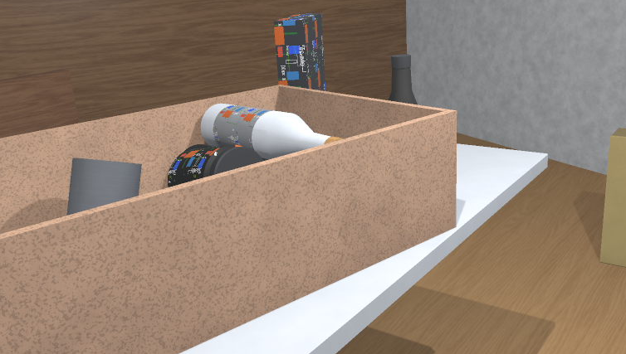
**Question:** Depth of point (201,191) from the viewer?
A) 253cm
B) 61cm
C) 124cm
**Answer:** B

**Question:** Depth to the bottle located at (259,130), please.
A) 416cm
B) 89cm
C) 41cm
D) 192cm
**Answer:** B

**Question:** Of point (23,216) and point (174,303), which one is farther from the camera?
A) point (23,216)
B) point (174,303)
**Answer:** A

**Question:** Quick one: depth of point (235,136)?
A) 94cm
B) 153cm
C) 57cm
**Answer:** A

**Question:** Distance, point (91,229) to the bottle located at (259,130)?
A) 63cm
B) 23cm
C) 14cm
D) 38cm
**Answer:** D

